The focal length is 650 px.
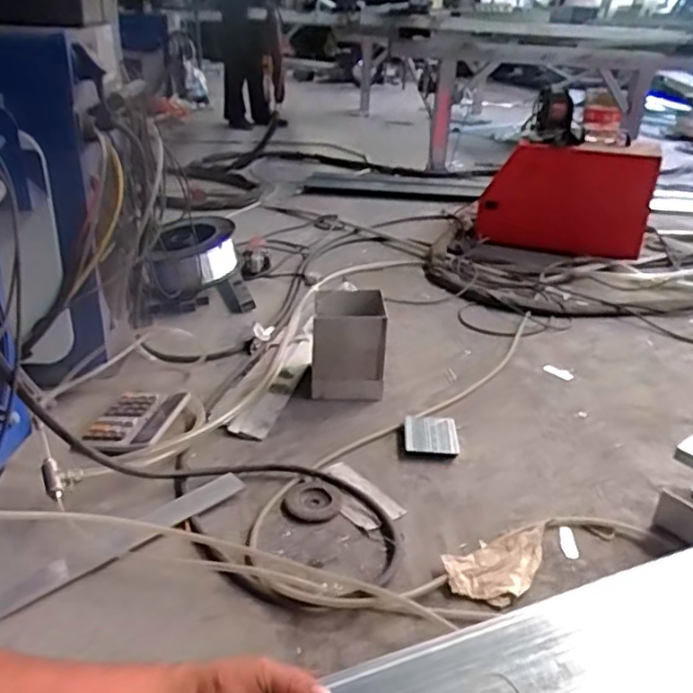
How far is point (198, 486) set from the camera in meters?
1.10

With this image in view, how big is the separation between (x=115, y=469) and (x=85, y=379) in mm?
342

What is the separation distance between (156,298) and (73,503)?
79.9 centimetres

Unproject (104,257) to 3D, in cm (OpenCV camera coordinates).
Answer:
(-51.2, -18.9, 136.6)

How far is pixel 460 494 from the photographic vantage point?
1125 mm

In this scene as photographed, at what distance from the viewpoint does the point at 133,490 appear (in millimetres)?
1077

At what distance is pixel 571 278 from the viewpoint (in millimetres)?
2081

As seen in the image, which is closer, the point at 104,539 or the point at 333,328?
the point at 104,539

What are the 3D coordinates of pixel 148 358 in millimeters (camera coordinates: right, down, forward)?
(-456, 28, 1487)

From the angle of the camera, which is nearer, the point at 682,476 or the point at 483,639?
the point at 483,639

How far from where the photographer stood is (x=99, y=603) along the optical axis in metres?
0.90

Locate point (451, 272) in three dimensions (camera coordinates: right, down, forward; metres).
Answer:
(0.345, -0.242, 2.112)

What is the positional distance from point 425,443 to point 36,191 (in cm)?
85.0

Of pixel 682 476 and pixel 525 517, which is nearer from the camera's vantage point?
pixel 525 517

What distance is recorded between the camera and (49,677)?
0.43 m

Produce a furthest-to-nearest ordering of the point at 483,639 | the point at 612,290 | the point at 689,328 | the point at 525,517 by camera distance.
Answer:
1. the point at 612,290
2. the point at 689,328
3. the point at 525,517
4. the point at 483,639

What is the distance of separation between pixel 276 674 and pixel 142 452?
70.7 centimetres

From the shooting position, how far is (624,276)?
2.16 m

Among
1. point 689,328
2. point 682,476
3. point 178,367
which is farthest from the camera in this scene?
point 689,328

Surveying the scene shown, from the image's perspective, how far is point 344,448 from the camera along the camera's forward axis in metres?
1.23

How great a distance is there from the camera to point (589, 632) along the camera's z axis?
57.3 cm

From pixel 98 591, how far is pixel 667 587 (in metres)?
0.73

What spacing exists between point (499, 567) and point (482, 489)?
21.5 cm
